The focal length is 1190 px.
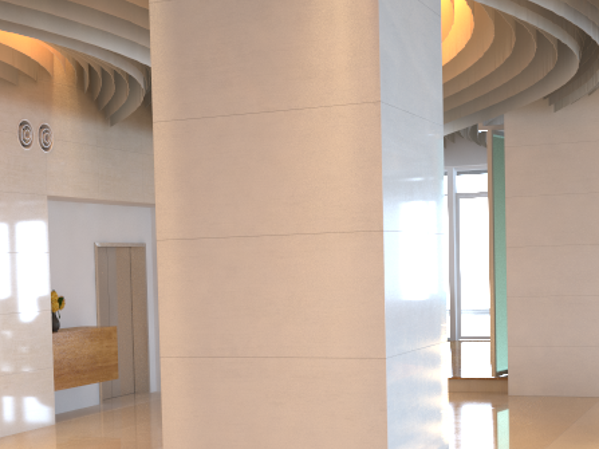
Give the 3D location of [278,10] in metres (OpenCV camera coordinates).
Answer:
(-0.11, -1.07, 6.11)

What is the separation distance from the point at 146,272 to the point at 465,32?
20.0 ft

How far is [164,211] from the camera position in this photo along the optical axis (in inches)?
248

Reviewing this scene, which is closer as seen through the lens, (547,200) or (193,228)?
(193,228)

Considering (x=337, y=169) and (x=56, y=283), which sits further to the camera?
(x=56, y=283)

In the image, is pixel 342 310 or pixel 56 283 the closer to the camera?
pixel 342 310

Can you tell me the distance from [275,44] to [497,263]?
10204 millimetres

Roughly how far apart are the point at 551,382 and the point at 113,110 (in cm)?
636

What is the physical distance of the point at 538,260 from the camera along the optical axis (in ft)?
49.7

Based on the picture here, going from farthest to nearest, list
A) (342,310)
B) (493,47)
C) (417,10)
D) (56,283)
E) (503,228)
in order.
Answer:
(503,228) > (56,283) > (493,47) > (417,10) > (342,310)

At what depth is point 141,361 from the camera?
16461 mm

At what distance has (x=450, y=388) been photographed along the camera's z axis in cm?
1581

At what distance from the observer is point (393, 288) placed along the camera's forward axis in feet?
19.7

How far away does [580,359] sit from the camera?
49.0 ft

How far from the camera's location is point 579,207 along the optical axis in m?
15.0

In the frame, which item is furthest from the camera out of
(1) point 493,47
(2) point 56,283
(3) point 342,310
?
(2) point 56,283

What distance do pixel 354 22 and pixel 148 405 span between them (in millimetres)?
9757

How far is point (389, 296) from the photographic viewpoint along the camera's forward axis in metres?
5.95

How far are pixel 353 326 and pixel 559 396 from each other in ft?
31.8

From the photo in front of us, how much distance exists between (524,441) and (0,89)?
21.2 feet

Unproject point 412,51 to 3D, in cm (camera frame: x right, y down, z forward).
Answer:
(59, -90, 648)

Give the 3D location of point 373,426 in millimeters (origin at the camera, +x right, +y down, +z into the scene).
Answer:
(365, 1002, 5881)

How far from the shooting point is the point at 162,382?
6.29 metres
